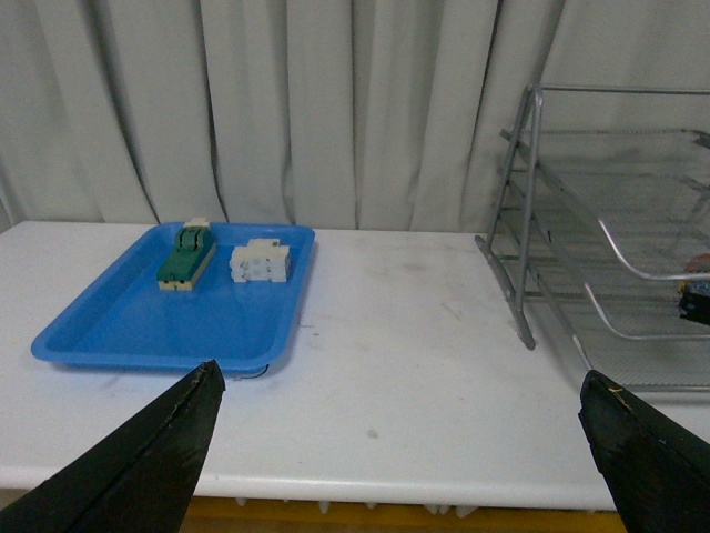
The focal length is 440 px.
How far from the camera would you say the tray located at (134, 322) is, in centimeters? About 53.7 cm
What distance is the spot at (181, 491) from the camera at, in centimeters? About 8.3 cm
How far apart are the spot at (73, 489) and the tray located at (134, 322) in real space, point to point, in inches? About 20.8 in
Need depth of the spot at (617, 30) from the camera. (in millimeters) About 564 mm
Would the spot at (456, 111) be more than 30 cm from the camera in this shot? Yes
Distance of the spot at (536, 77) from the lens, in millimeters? About 609 mm
